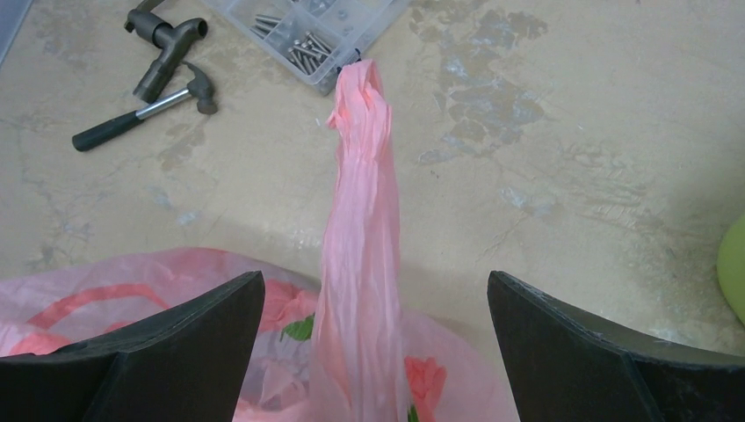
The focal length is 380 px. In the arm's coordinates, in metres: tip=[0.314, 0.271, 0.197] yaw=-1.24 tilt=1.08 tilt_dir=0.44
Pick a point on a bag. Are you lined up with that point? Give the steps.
Bag: at (358, 360)
Where the gripper would land if it went straight down: (374, 283)
Gap right in the picture ≈ -0.003 m
Gap up in the picture ≈ -0.027 m
Picture right, in the arm's axes = (cos(yaw), sin(yaw)) = (cos(-1.24), sin(-1.24)) = (0.325, -0.946)
Picture up, in the arm's axes = (-sin(yaw), cos(yaw)) = (0.946, 0.325)
Move = gap right * picture right + gap up * picture up = -0.003 * (0.325, -0.946) + (-0.027) * (0.946, 0.325) = (-0.027, -0.006) m
Target = tip + move = (0.314, 0.271) + (-0.027, -0.006) = (0.287, 0.265) m
Length of the move = sqrt((-0.027)^2 + (-0.006)^2) = 0.028 m
Lined up (within 0.02 m)? 0.028 >= 0.02, so no
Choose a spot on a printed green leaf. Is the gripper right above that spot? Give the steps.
Printed green leaf: at (299, 330)
Where the gripper would land if it went straight down: (374, 283)
Gap right in the picture ≈ -0.065 m
Gap up in the picture ≈ -0.021 m
Picture right, in the arm's axes = (cos(yaw), sin(yaw)) = (cos(-1.24), sin(-1.24)) = (0.325, -0.946)
Picture up, in the arm's axes = (-sin(yaw), cos(yaw)) = (0.946, 0.325)
Move = gap right * picture right + gap up * picture up = -0.065 * (0.325, -0.946) + (-0.021) * (0.946, 0.325) = (-0.041, 0.055) m
Target = tip + move = (0.314, 0.271) + (-0.041, 0.055) = (0.273, 0.326) m
Length of the move = sqrt((-0.041)^2 + 0.055^2) = 0.069 m
Lined up (within 0.02 m)? 0.069 >= 0.02, so no
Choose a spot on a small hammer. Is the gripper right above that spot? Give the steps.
Small hammer: at (200, 88)
Where the gripper would land if it went straight down: (374, 283)
Gap right in the picture ≈ -0.210 m
Gap up in the picture ≈ 0.207 m
Picture right, in the arm's axes = (cos(yaw), sin(yaw)) = (cos(-1.24), sin(-1.24)) = (0.325, -0.946)
Picture up, in the arm's axes = (-sin(yaw), cos(yaw)) = (0.946, 0.325)
Move = gap right * picture right + gap up * picture up = -0.210 * (0.325, -0.946) + 0.207 * (0.946, 0.325) = (0.128, 0.266) m
Target = tip + move = (0.314, 0.271) + (0.128, 0.266) = (0.442, 0.537) m
Length of the move = sqrt(0.128^2 + 0.266^2) = 0.295 m
Lined up (within 0.02 m)? 0.295 >= 0.02, so no
